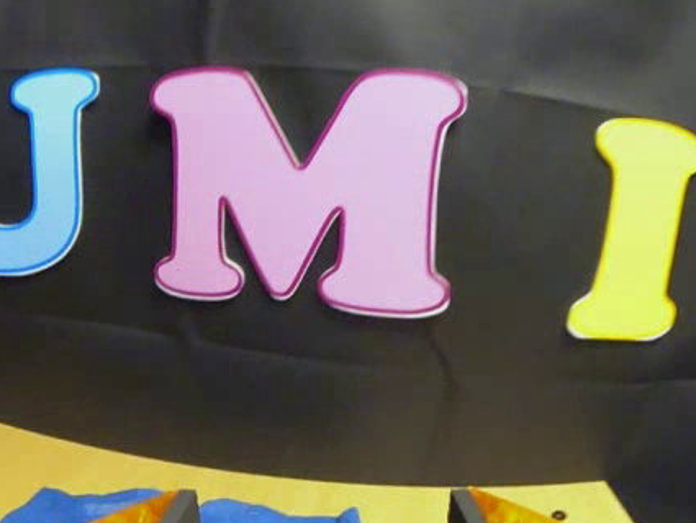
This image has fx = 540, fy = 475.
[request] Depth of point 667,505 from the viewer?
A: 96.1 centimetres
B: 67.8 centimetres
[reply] B
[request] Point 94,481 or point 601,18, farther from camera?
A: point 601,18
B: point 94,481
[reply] B
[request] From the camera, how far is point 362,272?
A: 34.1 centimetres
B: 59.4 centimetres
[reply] B
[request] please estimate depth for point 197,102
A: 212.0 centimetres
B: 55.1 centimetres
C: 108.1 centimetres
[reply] B
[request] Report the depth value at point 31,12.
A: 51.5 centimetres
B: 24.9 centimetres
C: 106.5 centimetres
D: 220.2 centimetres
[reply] A
